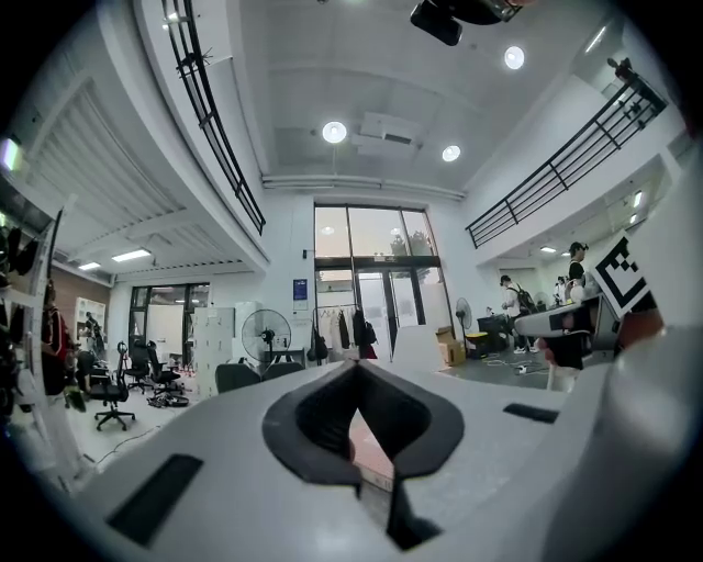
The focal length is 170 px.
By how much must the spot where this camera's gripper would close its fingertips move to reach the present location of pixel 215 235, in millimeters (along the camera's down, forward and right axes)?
(-632, 1747, -1884)

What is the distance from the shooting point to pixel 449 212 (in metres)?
4.864

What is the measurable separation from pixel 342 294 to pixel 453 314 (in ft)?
9.944

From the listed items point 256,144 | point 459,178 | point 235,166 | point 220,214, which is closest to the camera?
point 220,214

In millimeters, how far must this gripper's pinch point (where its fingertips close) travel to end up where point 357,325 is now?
3158

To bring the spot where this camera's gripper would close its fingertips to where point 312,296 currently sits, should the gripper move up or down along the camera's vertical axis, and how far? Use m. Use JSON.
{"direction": "down", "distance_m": 0.356}

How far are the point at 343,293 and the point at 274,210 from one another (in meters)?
2.782

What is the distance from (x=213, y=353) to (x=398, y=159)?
655.7 centimetres

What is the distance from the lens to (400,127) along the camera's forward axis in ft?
9.940

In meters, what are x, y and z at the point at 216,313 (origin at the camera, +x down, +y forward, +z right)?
(0.679, 2.590, -2.572)

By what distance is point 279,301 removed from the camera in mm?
3271

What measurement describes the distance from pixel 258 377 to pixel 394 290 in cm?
346.0

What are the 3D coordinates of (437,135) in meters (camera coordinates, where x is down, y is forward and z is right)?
(-3.910, 3.419, 2.325)

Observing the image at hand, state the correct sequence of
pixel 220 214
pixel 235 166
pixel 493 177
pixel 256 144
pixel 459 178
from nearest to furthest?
pixel 220 214, pixel 235 166, pixel 256 144, pixel 493 177, pixel 459 178

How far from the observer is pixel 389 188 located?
4417 millimetres

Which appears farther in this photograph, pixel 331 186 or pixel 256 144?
pixel 331 186

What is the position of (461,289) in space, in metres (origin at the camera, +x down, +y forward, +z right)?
(0.323, 4.116, 3.019)

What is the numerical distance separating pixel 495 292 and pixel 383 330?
398.6 cm

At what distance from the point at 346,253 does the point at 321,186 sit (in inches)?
74.78

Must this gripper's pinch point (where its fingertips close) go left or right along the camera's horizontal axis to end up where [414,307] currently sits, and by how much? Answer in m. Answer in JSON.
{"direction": "right", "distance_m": 1.572}

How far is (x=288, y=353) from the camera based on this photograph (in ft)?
9.221

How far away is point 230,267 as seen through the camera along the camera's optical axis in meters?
3.197

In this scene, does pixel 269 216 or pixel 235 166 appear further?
pixel 269 216

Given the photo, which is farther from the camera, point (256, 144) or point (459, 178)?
point (459, 178)

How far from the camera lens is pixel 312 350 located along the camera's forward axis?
3.001 metres

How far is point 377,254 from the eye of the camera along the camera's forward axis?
4295mm

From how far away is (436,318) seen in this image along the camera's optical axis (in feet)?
13.261
